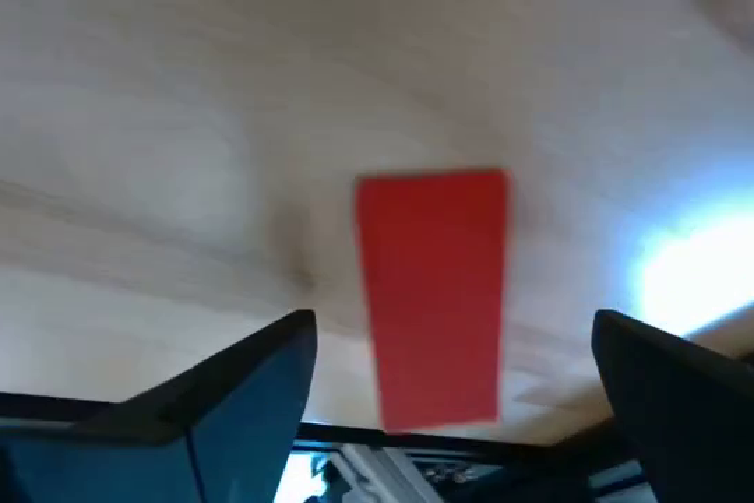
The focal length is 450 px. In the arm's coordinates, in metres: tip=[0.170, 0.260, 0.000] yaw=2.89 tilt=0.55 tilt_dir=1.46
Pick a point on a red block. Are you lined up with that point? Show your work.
Red block: at (433, 294)
Going straight down, the gripper lands at: (458, 289)
Offset right in the image ≈ -0.007 m
Offset up in the image ≈ -0.002 m
Image right, in the arm's axes = (cos(yaw), sin(yaw)) = (cos(2.89), sin(2.89)) = (-0.969, 0.249)
Image up, in the arm's axes = (-sin(yaw), cos(yaw)) = (-0.249, -0.969)
Move = offset right * image right + offset up * image up = -0.007 * (-0.969, 0.249) + (-0.002) * (-0.249, -0.969) = (0.007, 0.000) m
Goal = tip + move = (0.170, 0.260) + (0.007, 0.000) = (0.177, 0.260) m
Length of the move = sqrt(0.007^2 + 0.000^2) = 0.007 m
Lined up (within 0.02 m)? 0.007 < 0.02, so yes
